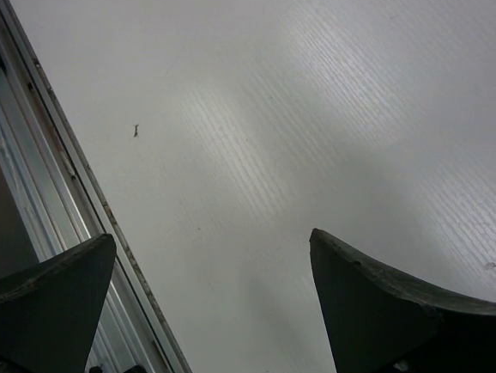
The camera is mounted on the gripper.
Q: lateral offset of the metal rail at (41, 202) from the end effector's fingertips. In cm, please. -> Left: 20.5cm
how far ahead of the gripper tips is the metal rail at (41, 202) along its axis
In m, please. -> 0.165m
